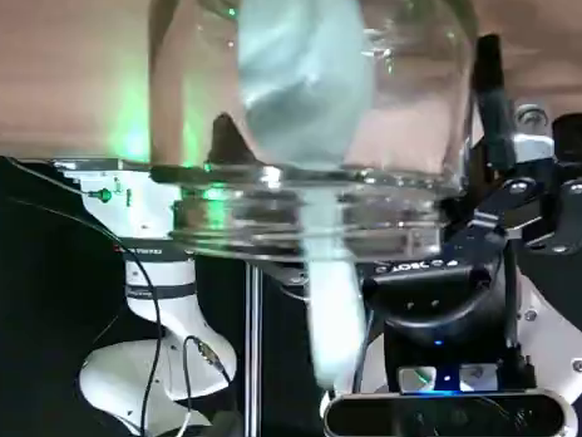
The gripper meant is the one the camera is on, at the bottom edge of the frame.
For a straight-on approach to the green IKEA spoon near [300, 69], what lateral and vertical repositioning does the gripper need first (meters)?
=> 0.001 m to the left, 0.100 m up
